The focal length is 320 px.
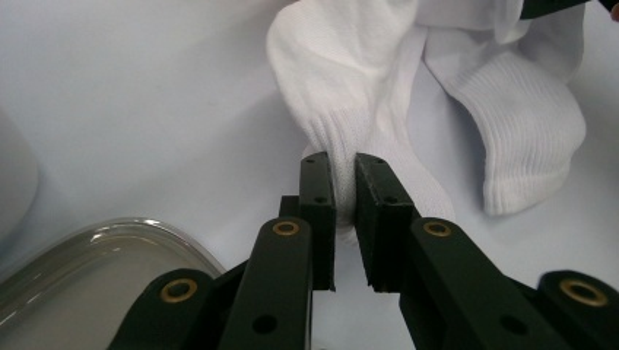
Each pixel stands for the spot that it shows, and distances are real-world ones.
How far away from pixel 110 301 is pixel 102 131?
66 millimetres

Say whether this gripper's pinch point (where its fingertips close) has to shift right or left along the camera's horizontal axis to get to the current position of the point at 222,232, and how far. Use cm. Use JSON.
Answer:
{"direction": "left", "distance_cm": 4.7}

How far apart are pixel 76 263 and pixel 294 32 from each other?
11.6 cm

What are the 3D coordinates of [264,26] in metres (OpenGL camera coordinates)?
(-0.024, 0.081, -0.172)

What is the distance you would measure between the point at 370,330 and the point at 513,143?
13.5cm

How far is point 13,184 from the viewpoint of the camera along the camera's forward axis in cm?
9.9

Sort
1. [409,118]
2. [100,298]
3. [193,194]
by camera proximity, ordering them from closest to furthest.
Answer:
1. [100,298]
2. [193,194]
3. [409,118]

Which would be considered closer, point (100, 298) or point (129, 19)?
point (100, 298)

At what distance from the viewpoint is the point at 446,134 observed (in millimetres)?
196

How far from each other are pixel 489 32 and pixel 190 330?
23.6cm

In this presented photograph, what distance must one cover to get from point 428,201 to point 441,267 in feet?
0.387

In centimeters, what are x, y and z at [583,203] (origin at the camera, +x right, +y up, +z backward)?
(19.4, -2.0, -22.3)

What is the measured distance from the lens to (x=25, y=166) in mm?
109

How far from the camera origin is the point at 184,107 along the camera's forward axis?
14.4 centimetres

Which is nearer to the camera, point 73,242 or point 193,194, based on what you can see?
point 73,242

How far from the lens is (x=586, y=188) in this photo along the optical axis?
0.229 m

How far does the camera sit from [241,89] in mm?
156

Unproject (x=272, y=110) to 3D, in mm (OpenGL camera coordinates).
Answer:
(-19, 33, -159)

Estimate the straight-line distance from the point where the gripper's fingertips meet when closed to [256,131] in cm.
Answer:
5.9

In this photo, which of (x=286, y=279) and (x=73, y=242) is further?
(x=73, y=242)

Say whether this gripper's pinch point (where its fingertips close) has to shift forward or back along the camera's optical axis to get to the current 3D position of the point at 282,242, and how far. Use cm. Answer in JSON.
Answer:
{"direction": "back", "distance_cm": 4.3}

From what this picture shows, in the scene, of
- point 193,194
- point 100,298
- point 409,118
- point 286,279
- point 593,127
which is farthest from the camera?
point 593,127

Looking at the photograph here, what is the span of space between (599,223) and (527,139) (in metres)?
0.100

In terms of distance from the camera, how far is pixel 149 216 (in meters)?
0.125

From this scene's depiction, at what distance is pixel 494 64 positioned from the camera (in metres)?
0.204

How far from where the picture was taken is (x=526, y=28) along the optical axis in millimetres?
186

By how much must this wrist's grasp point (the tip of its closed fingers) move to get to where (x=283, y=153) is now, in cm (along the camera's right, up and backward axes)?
(-2.2, 1.2, -4.2)
